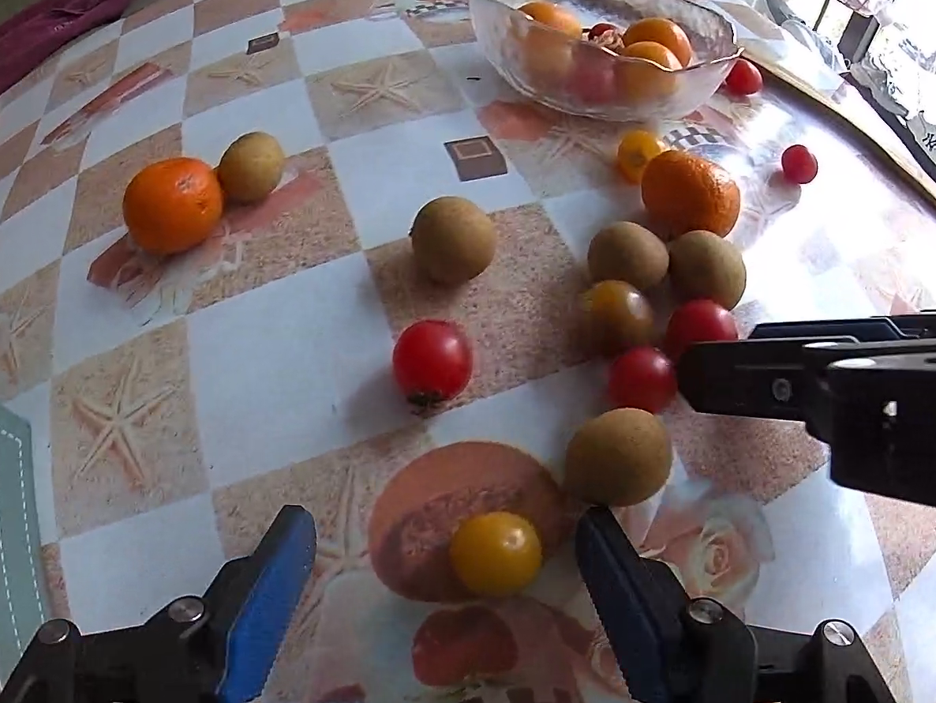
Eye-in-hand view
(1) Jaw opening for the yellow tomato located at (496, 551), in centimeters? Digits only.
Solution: 2.2
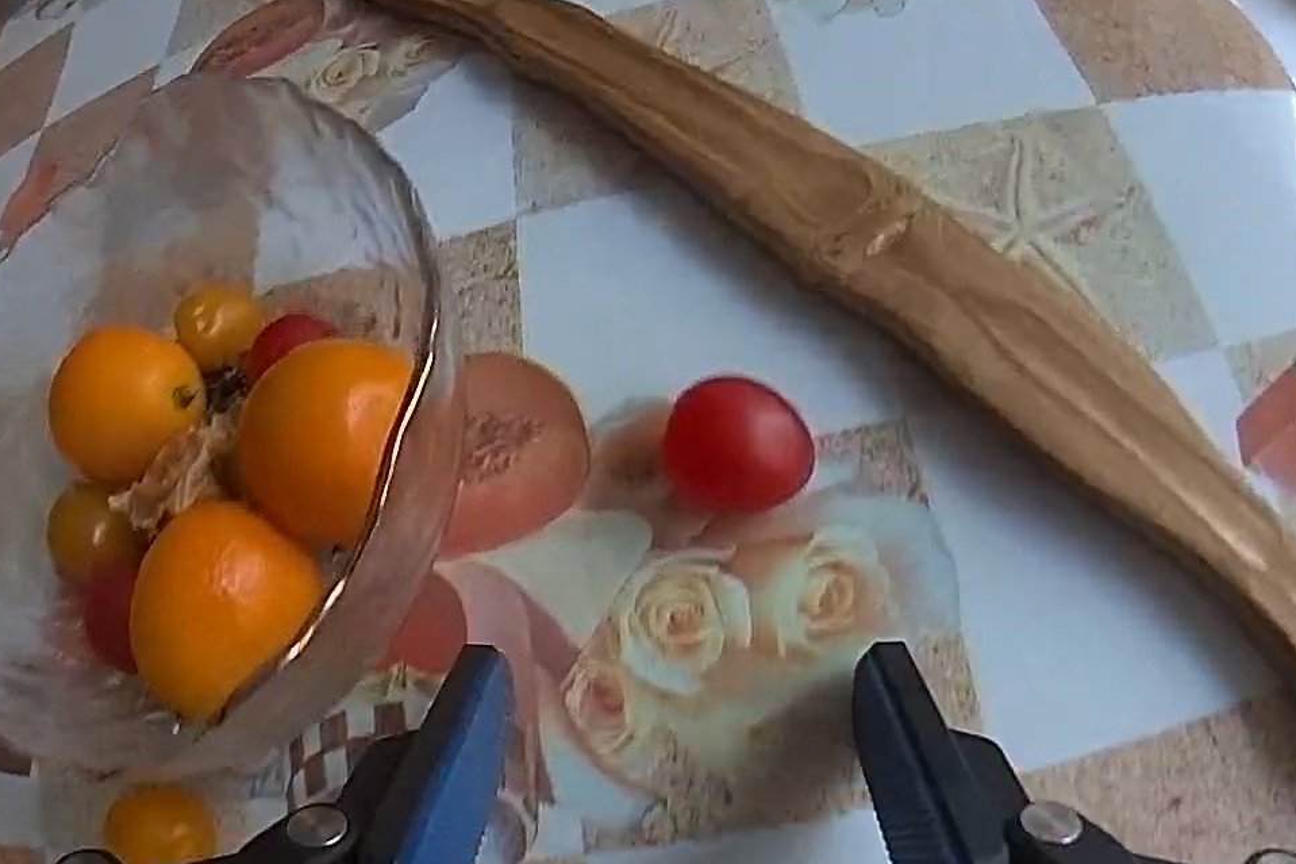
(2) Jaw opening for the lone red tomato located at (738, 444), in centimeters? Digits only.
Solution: 2.4
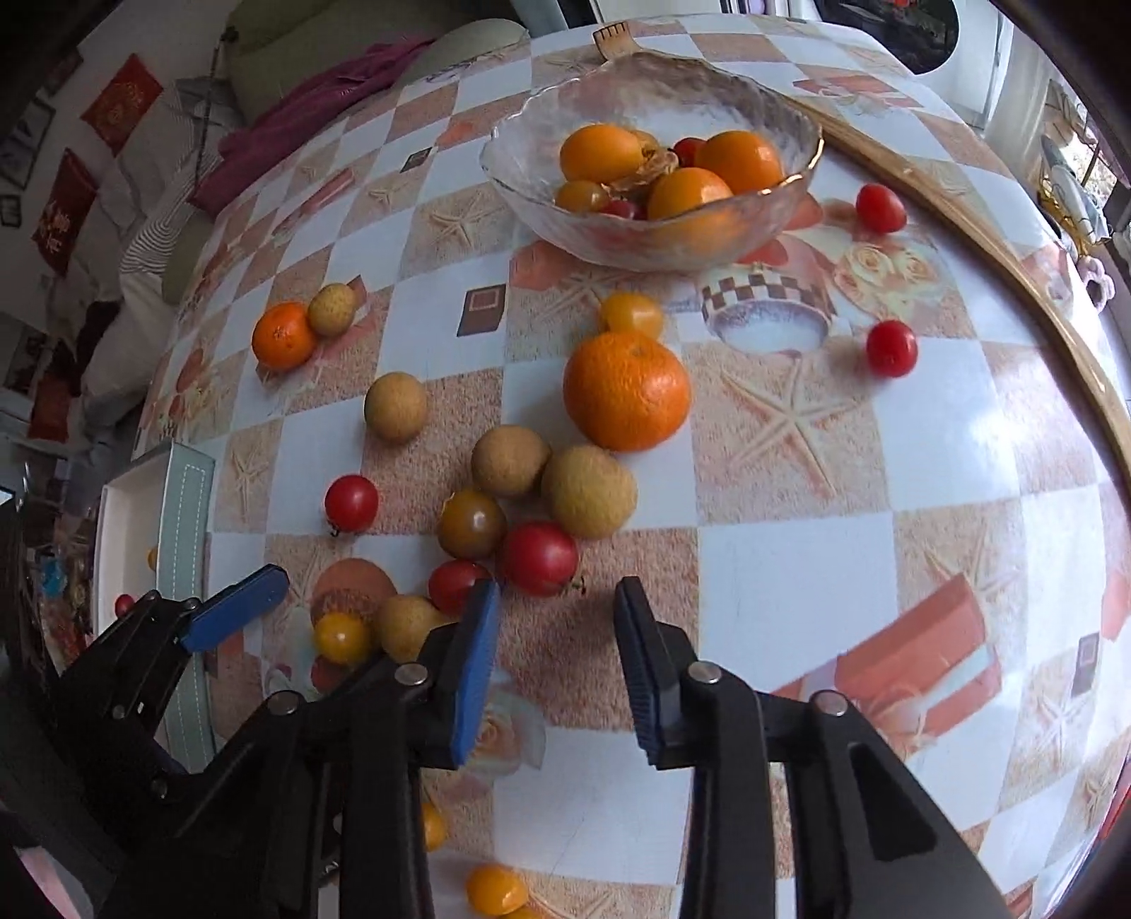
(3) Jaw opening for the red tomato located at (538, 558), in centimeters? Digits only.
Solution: 2.3
